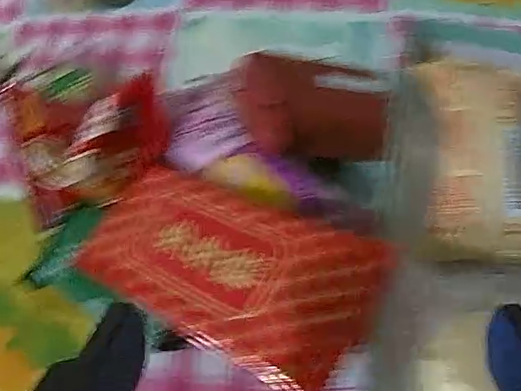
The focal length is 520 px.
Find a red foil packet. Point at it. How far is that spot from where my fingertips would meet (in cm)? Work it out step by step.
Where the fingertips would meet: at (312, 308), depth: about 13.1 cm
Red foil packet: at (280, 292), depth: about 16.6 cm
Forward = object depth - fingertip depth = 16.6 - 13.1 = 3.5 cm
Right of the fingertips: about -1.1 cm
Down from the fingertips: about 0.4 cm
Distance = sqrt(forward^2 + right^2 + down^2) = sqrt(3.5^2 + (-1.1)^2 + 0.4^2) = 3.7 cm
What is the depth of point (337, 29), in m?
0.289
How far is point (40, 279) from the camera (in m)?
0.200
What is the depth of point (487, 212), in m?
0.199
